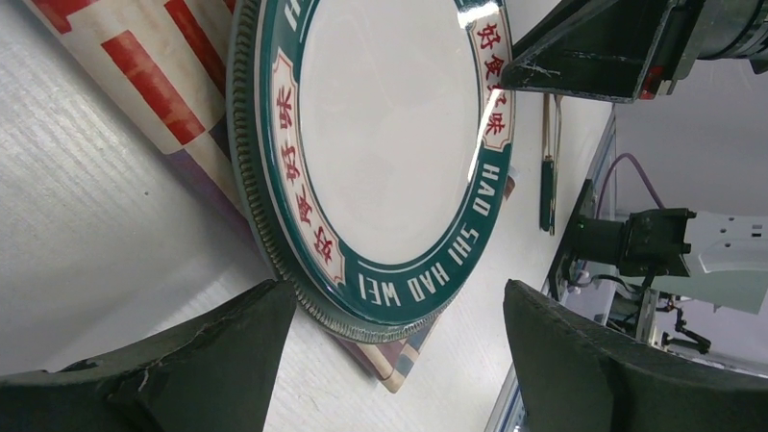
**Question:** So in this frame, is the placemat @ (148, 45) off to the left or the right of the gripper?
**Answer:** left

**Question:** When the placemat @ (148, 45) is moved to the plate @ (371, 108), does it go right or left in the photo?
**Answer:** right

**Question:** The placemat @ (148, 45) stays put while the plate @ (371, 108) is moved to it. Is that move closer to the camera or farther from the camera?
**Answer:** closer

